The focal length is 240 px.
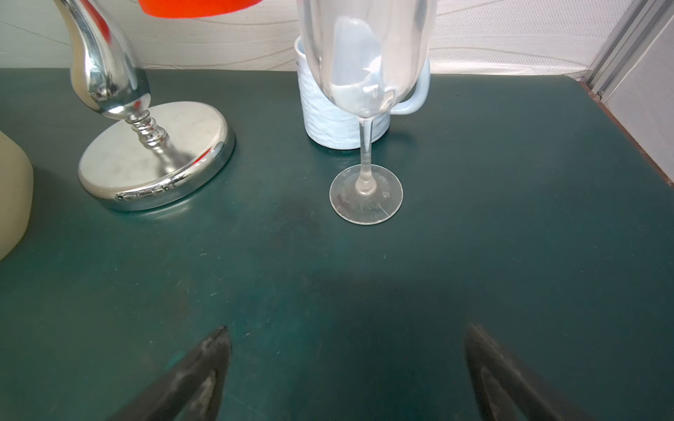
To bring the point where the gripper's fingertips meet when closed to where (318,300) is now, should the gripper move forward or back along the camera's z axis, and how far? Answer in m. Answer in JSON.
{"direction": "forward", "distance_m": 0.080}

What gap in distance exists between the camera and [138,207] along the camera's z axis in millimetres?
233

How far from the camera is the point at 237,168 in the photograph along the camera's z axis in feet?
0.866

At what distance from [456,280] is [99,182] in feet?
1.107

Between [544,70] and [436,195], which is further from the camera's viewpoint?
[544,70]

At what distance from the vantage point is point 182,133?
0.874 feet

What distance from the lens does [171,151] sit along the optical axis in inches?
9.82

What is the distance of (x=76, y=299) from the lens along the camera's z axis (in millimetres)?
182

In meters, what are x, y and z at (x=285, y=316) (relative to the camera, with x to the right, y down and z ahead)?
(-0.043, 0.075, 0.169)

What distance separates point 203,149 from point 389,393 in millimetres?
263

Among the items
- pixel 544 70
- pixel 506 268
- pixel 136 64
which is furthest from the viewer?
pixel 544 70

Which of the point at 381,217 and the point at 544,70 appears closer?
the point at 381,217

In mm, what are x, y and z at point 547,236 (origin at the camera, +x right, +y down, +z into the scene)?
(171, 25, 200)

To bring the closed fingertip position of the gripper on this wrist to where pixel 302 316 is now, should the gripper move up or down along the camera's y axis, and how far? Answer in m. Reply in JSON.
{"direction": "down", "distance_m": 0.024}

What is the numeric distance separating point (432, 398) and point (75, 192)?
1.243 feet

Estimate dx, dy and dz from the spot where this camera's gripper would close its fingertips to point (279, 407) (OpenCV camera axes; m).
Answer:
(-0.040, 0.061, 0.044)

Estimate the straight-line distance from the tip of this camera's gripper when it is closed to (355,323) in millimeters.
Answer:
75

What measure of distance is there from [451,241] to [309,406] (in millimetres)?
151

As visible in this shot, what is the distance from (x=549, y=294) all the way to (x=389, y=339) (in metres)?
0.122

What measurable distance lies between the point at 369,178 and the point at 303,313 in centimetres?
12.3

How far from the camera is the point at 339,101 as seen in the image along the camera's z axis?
149 millimetres

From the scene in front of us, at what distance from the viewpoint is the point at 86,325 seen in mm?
171

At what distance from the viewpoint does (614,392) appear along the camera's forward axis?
137mm

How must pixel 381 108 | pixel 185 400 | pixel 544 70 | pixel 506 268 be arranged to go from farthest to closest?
pixel 544 70 > pixel 506 268 > pixel 381 108 > pixel 185 400

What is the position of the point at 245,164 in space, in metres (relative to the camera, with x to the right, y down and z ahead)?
(-0.114, -0.043, 0.267)

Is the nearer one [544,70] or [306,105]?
[306,105]

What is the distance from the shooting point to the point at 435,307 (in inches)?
6.65
